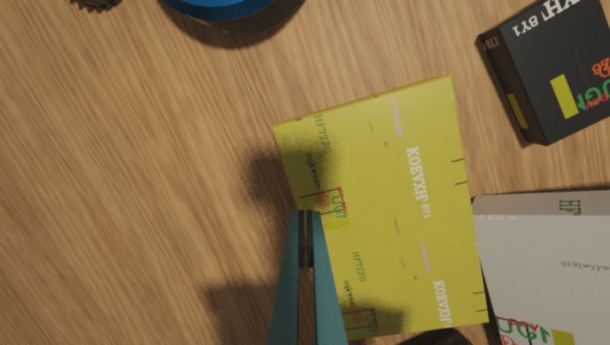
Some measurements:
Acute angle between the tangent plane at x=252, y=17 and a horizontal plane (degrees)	89
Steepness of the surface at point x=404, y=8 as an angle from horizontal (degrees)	0
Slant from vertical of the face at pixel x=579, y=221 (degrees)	54
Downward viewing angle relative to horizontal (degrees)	73
